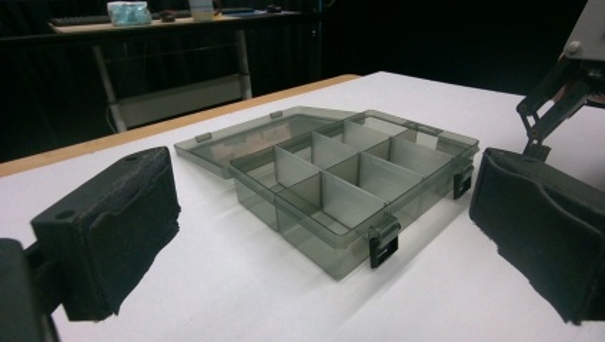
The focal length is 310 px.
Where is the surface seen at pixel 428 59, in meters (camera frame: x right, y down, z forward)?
(0.420, -0.374, 1.026)

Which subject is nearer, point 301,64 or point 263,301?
point 263,301

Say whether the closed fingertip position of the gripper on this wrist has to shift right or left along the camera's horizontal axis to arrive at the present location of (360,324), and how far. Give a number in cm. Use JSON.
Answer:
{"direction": "right", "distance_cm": 2.3}

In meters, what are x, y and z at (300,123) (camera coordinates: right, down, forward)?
(-0.003, -0.070, 0.449)

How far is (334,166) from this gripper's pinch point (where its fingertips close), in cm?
14.9

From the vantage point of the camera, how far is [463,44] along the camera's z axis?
2.970ft

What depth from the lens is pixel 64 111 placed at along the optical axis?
58.43 inches

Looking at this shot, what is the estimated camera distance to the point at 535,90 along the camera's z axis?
0.246m

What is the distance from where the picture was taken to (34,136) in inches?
55.75

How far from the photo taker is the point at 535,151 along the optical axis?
0.246 meters

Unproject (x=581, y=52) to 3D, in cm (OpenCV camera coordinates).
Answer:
(19.8, -8.5, 21.9)

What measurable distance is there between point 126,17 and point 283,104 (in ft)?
3.016

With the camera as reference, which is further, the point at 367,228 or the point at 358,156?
the point at 358,156

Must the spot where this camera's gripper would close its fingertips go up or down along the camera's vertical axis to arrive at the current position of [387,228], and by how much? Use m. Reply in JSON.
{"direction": "down", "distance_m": 0.036}

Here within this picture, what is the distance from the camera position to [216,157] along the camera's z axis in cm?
35.2

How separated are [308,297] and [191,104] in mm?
1713

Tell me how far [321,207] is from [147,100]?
1.616 meters

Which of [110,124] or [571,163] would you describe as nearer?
[571,163]

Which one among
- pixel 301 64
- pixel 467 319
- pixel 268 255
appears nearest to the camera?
pixel 467 319

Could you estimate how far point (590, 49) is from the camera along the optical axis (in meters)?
0.214

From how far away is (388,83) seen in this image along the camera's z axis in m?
0.688

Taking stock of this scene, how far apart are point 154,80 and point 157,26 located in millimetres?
670

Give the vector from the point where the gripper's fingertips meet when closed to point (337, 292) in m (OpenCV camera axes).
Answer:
(0.012, 0.076, 0.085)

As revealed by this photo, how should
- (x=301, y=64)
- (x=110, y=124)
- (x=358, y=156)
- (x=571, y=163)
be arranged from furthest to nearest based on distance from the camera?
1. (x=301, y=64)
2. (x=110, y=124)
3. (x=571, y=163)
4. (x=358, y=156)

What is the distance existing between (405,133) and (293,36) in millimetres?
1913

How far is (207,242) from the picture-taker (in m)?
0.241

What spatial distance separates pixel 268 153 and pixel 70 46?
1.033m
